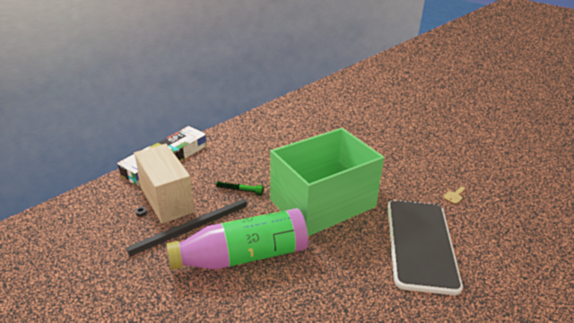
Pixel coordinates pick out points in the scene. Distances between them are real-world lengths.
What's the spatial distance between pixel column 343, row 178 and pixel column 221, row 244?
17 centimetres

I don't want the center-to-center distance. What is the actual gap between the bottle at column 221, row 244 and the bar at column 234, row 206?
4 centimetres

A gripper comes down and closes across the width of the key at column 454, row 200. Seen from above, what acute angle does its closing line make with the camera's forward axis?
45 degrees

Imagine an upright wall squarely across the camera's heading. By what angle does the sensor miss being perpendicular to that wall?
56 degrees

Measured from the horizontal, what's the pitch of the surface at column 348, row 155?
90 degrees

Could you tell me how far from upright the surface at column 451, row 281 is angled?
90 degrees

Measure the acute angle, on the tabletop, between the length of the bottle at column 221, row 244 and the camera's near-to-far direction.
71 degrees

